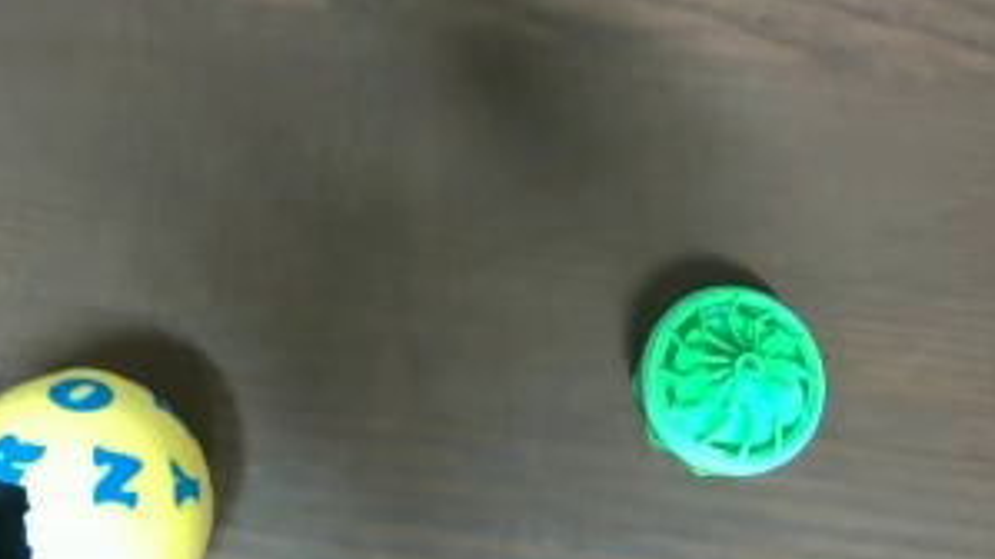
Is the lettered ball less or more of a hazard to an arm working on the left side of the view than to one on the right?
more

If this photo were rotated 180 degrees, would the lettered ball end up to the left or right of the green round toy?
right

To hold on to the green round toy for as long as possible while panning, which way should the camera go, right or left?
right

